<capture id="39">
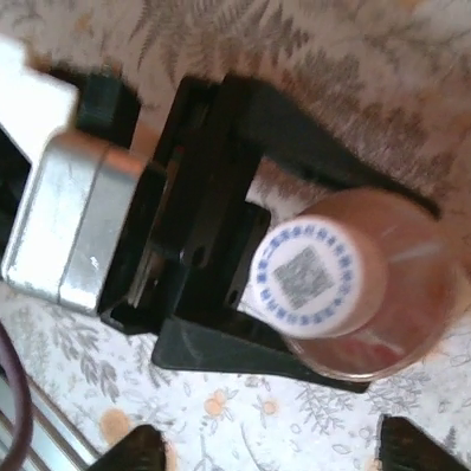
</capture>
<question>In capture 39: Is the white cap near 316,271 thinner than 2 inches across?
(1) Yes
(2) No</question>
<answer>1</answer>
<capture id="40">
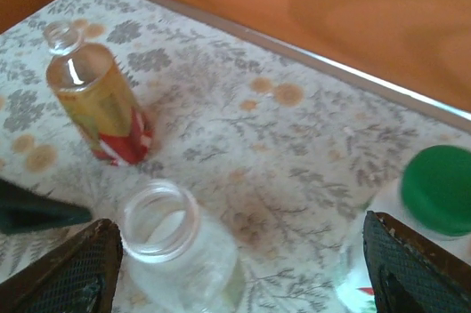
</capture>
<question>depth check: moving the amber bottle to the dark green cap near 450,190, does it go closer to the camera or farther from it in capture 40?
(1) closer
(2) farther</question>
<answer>1</answer>
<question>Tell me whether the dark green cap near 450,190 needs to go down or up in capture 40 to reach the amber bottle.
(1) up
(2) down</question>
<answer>1</answer>
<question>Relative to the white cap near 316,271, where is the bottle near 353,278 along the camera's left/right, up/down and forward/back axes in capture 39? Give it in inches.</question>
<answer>Right: 0.3 inches, down: 0.1 inches and back: 0.1 inches.</answer>
